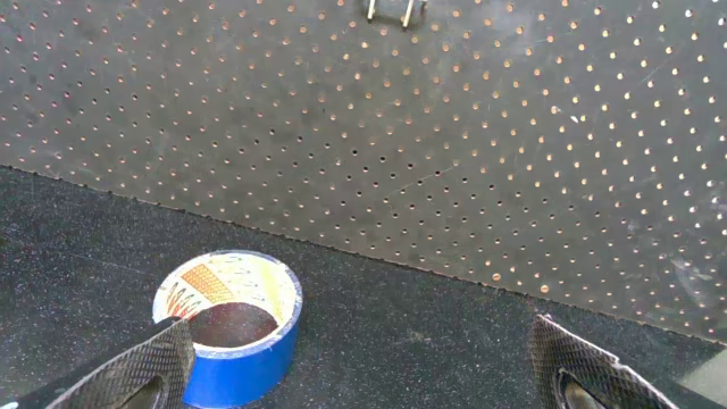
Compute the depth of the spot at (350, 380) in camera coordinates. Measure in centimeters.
The spot at (350, 380) has a depth from the camera of 25.8cm.

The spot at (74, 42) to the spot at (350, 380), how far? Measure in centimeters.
A straight line from the spot at (74, 42) to the spot at (350, 380) would be 36.4cm long.

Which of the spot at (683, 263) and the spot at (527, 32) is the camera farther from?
Of the spot at (683, 263) and the spot at (527, 32), the one farther from the camera is the spot at (683, 263).

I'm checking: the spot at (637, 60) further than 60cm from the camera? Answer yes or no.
no

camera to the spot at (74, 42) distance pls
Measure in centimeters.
From the look of it, the spot at (74, 42) is 32.2cm from the camera.

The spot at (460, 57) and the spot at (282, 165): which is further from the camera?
Of the spot at (460, 57) and the spot at (282, 165), the camera is farther from the spot at (282, 165).

